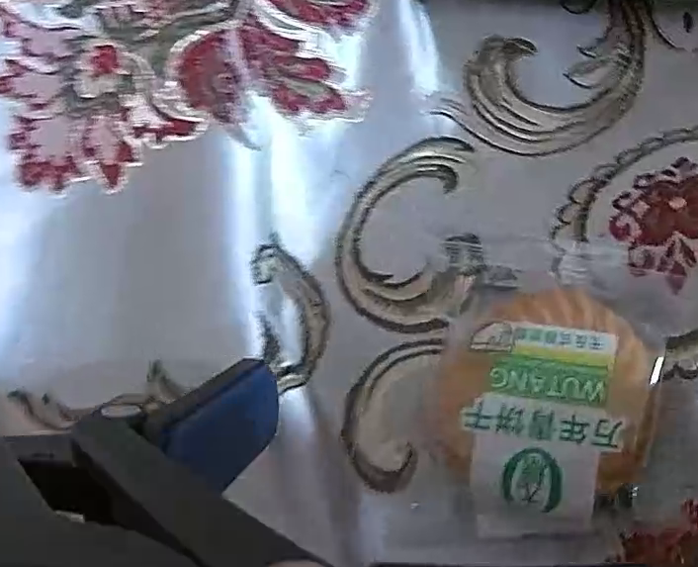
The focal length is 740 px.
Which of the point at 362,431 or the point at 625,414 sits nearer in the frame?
the point at 625,414

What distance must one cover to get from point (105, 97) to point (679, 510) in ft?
0.629

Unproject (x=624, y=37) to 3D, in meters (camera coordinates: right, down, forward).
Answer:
(0.093, -0.084, 0.229)

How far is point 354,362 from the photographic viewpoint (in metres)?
0.189

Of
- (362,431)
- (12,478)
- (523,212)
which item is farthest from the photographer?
(523,212)

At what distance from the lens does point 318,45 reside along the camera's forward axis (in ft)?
0.752

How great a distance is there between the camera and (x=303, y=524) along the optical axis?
15.8 centimetres

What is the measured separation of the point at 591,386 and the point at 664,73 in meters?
0.129

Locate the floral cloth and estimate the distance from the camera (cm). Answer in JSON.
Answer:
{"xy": [112, 195], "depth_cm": 19.7}

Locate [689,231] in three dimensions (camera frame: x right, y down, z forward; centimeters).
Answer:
(8.3, -1.2, 16.6)

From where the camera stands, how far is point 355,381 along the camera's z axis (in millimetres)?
186

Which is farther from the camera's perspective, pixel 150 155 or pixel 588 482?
pixel 150 155

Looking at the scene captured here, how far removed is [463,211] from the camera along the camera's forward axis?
21.0 cm

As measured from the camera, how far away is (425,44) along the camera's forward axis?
0.803ft

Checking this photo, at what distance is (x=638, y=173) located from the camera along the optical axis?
7.37 inches

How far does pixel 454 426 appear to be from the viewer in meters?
0.153

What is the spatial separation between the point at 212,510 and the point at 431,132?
174mm

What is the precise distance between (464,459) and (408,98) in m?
0.131

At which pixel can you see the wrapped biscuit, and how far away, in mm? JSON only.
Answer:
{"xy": [547, 418], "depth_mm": 144}
